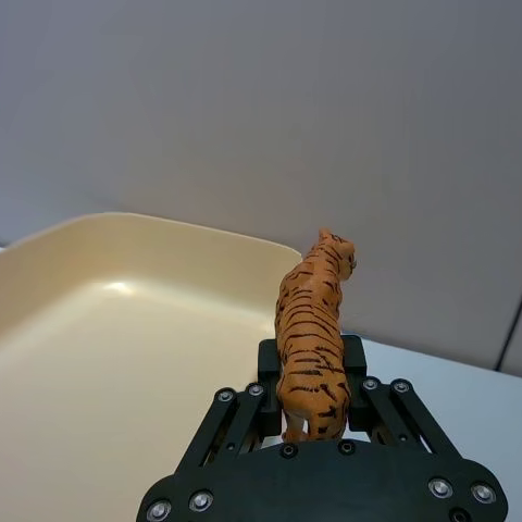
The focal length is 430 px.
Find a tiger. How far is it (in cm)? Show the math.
Location: (314, 325)
Edges: (275, 334), (340, 337)
Size in the image = √((340 − 275)² + (337 − 334)²) = 65 px
Real size ≈ 2.4 cm
Distance = focal length × real size ÷ size in the image = 430 × 2.4 ÷ 65 = 15.9 cm
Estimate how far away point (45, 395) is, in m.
0.32
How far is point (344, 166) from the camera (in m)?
0.36
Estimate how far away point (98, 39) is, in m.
0.36
